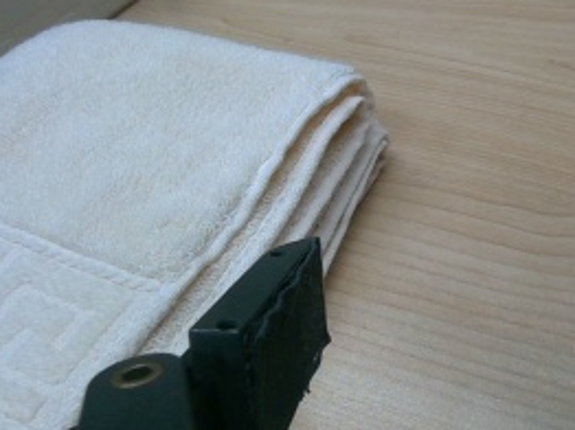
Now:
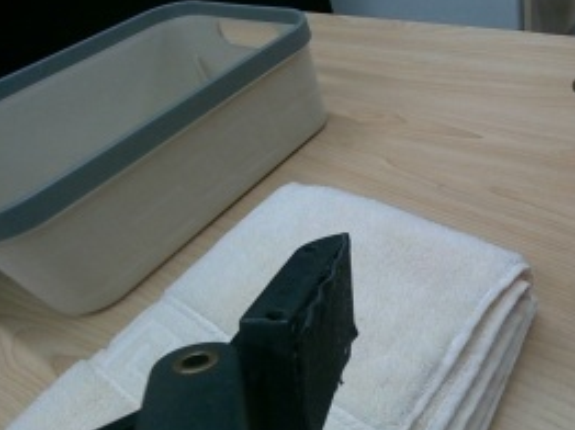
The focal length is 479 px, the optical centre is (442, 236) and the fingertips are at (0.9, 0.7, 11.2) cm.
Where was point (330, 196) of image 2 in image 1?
[110, 26]
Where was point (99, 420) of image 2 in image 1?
out of view
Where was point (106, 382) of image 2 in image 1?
out of view
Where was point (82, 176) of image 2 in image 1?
out of view
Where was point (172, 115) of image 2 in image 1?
out of view
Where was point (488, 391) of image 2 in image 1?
[317, 230]
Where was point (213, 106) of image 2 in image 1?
out of view
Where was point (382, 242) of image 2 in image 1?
[175, 68]
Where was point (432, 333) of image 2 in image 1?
[236, 162]
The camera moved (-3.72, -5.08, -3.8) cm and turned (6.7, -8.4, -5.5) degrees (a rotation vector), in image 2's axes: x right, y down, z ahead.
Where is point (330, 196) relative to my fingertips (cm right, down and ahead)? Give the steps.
Same point in image 1: (110, 26)
Lens distortion: small
With the camera's turn undone = (110, 26) rotated by (-6.7, 8.4, 5.5) degrees = (232, 80)
Parallax in y = 80 − 196 = -116 px
Pixels from centre = 80 − 236 = -156 px
Depth = (focal length × move down − pixels from centre × move ahead) ÷ parallax = (479 × (-5.08) − (-156) × (-3.8)) ÷ (-116) = (-2433.32 − 592.8) ÷ (-116) = -3026.12 ÷ (-116) = 26.1 cm
Right of the camera = (x − centre x) × depth ÷ focal length = (330 − 442) × 26.1 ÷ 479 = -6.1 cm
Down from the camera = (y − centre y) × depth ÷ focal length = (196 − 236) × 26.1 ÷ 479 = -2.2 cm
From the fingertips = (right, down, depth) − fingertips = (-6.1, -2.2, 26.1) − (0.9, 0.7, 11.2) = (-7.0, -2.9, 14.9) cm
Would closing now pinch that exact spot? no
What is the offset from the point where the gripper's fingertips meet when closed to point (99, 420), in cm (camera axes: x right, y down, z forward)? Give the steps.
Same point in image 1: out of view, so can't triangulate
Depth ≈ 19.5 cm
Right of the camera ≈ -14.1 cm
Down from the camera ≈ 7.6 cm
From the fingertips = (right, down, depth) − fingertips = (-14.1, 7.6, 19.5) − (0.9, 0.7, 11.2) = (-15.0, 6.9, 8.3) cm
Would closing now pinch that exact spot? no
